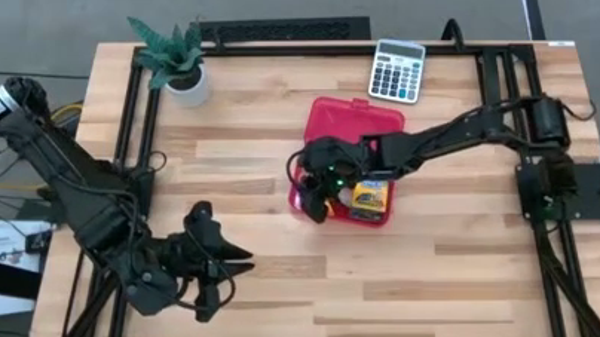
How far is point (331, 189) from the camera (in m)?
0.915
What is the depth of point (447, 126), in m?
0.752
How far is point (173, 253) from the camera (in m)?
0.687
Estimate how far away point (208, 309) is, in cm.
65.9
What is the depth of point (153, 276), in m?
0.601
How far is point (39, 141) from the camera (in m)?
0.648
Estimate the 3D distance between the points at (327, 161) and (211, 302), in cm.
28.4
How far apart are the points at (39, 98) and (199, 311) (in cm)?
39.3
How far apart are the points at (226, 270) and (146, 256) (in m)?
0.131
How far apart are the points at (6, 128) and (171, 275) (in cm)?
30.4
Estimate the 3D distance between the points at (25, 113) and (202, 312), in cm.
37.0
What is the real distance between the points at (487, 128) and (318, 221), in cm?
36.1
